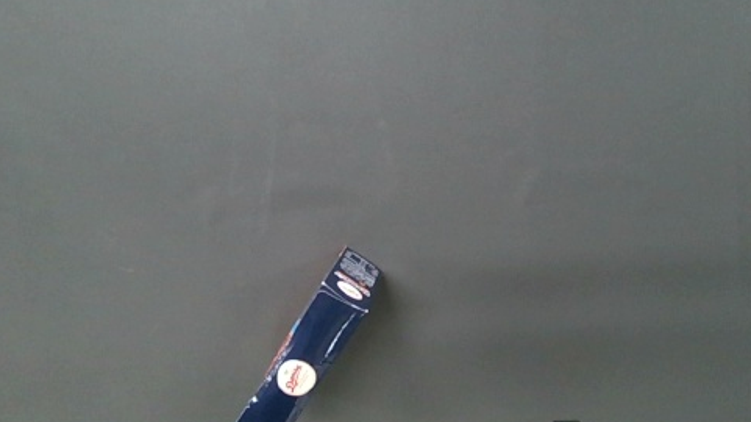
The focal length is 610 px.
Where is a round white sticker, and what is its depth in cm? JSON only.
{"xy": [295, 375], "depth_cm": 47.9}
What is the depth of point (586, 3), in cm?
55.1
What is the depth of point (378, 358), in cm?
62.3
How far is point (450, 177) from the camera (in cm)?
58.4
